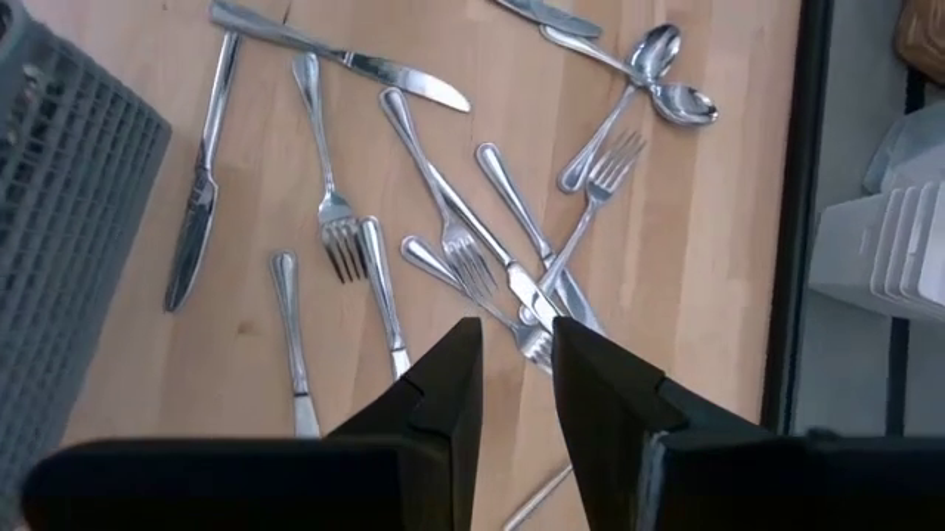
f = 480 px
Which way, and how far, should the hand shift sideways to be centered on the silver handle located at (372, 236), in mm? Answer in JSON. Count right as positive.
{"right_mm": -91}

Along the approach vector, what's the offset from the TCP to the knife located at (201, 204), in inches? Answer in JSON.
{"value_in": 10.4}

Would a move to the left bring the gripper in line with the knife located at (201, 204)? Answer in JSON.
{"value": true}

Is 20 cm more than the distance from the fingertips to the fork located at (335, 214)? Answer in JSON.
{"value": false}

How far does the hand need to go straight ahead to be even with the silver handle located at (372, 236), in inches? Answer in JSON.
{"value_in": 11.0}

